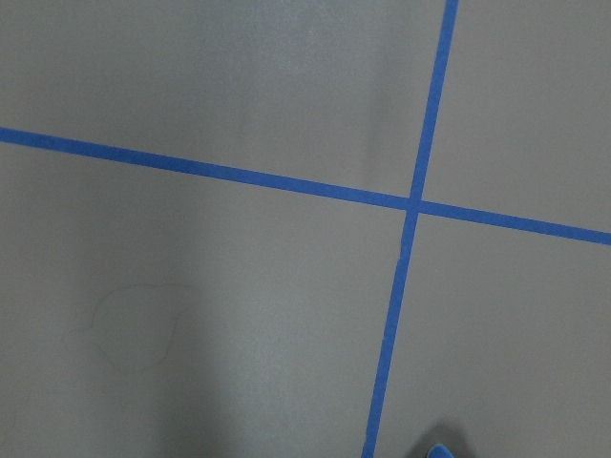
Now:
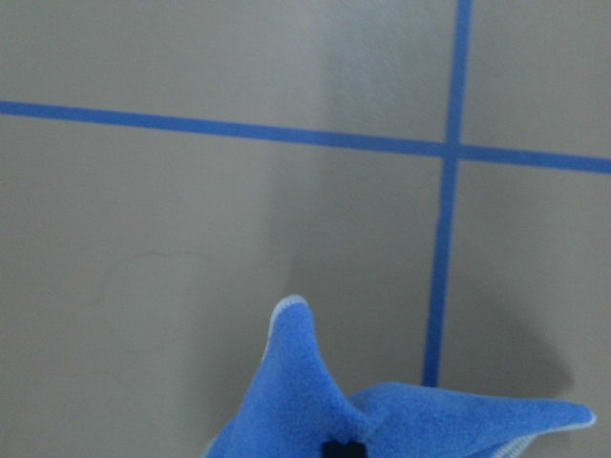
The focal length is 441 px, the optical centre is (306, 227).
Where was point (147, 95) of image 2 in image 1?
[160, 143]
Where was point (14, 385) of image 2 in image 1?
[31, 407]
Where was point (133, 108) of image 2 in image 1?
[146, 154]
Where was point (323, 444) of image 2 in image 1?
out of view
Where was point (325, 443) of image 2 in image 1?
out of view
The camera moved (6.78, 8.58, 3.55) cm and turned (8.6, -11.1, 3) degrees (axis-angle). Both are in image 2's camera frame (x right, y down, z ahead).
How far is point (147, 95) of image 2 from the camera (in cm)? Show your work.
Match in image 1: (160, 143)
Lens distortion: small
With the camera's turn undone = (160, 143) rotated by (-8.6, 11.1, -3) degrees = (250, 218)
Shift in y = 218 - 95 = 123 px
Pixels from centre = 218 - 227 = -9 px
Depth = (focal length × move down - pixels from centre × move ahead) / shift = (441 × 8.58 - (-9) × 3.55) / 123 = (3783.78 - (-31.95)) / 123 = 3815.73 / 123 = 31.0 cm
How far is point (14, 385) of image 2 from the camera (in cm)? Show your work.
Match in image 1: (31, 407)
Lens distortion: small
With the camera's turn undone = (31, 407) rotated by (-8.6, 11.1, -3) degrees = (134, 480)
Shift in x = 134 - 14 = 120 px
Pixels from centre = 134 - 306 = -172 px
Depth = (focal length × move right - pixels from centre × move ahead) / shift = (441 × 6.78 - (-172) × 3.55) / 120 = (2989.98 - (-610.6)) / 120 = 3600.58 / 120 = 30.0 cm
